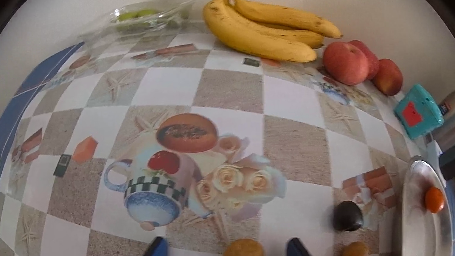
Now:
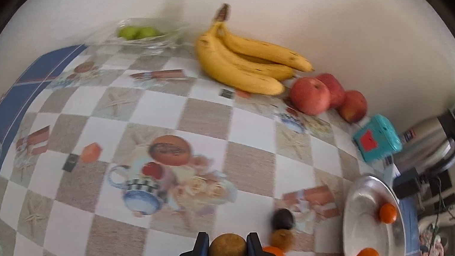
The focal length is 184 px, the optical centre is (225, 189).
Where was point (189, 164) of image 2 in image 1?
[216, 149]
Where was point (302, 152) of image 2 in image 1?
[353, 127]
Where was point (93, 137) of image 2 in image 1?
[87, 131]
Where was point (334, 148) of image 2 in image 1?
[381, 122]
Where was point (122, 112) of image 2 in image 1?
[122, 96]
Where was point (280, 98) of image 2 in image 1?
[312, 66]
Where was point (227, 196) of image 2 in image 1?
[274, 190]
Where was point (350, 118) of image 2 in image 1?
[387, 89]
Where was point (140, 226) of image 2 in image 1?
[151, 243]
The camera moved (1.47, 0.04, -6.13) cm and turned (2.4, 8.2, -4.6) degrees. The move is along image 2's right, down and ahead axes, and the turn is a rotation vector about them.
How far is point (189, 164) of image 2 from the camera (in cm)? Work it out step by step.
In image 1: (216, 149)
Lens distortion: small
With the camera's turn undone = (216, 149) rotated by (-2.4, -8.2, 4.6) degrees = (192, 155)
Parallax in y = 155 − 164 = -9 px, too small to triangulate
Depth ≈ 20.6 cm
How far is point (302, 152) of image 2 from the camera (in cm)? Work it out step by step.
In image 1: (353, 127)
Lens distortion: too large to triangulate
Depth ≈ 25.3 cm
